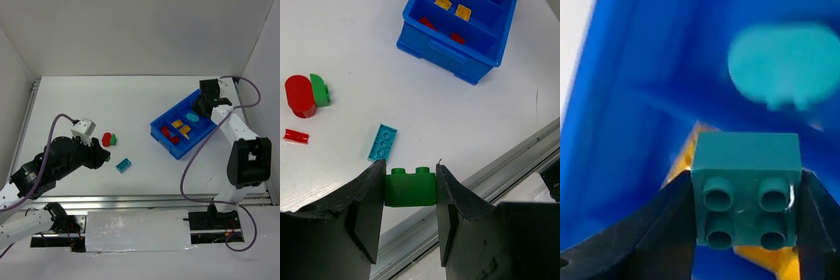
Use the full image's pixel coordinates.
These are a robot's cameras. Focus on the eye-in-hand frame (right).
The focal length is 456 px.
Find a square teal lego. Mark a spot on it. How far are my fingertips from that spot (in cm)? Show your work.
Where the fingertips would meet: pixel (746, 183), depth ≈ 14.9 cm
Square teal lego: pixel (745, 189), depth ≈ 13.0 cm
Forward = object depth - fingertip depth = 13.0 - 14.9 = -1.9 cm
Right of the fingertips ≈ 0.0 cm
Down from the fingertips ≈ -0.1 cm
Straight-line distance = √(forward² + right² + down²) = √((-1.9)² + 0.0² + (-0.1)²) = 1.9 cm
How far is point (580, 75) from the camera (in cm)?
21.8
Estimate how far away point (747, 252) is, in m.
0.268
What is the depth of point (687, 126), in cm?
29.2
